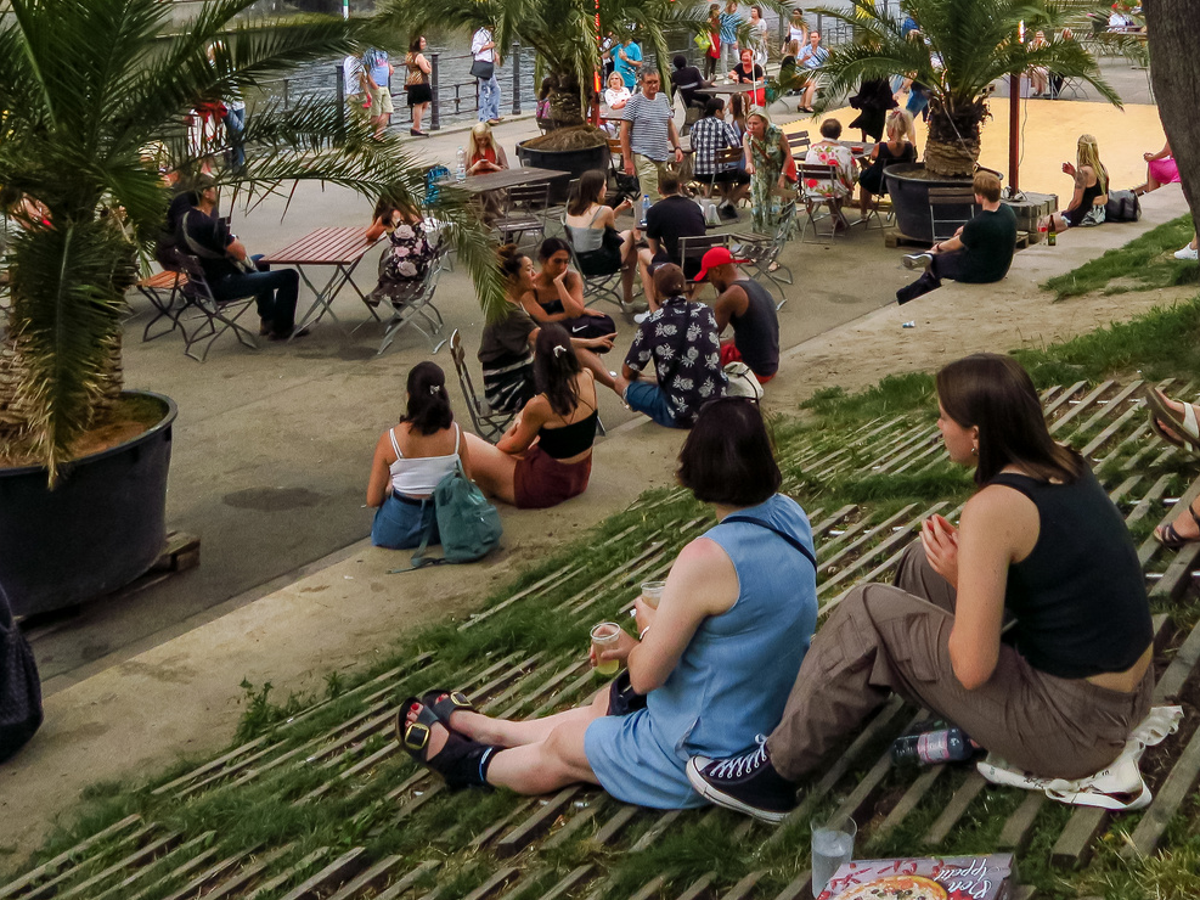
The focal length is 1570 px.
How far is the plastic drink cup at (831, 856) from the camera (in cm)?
368.4
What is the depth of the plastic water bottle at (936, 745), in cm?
412.5
